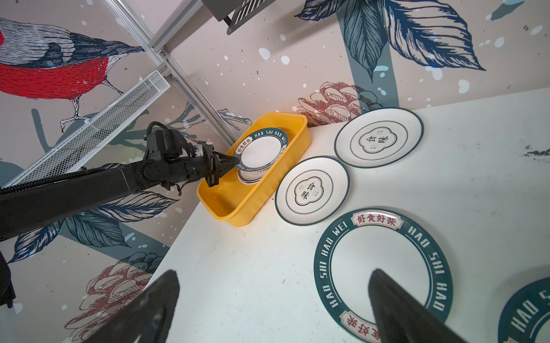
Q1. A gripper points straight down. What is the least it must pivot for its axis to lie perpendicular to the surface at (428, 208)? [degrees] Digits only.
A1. 0

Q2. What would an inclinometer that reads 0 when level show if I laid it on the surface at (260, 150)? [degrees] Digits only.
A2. 8

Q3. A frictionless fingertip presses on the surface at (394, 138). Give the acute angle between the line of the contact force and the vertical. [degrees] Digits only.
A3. 2

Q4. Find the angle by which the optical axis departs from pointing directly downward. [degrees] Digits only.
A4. 53

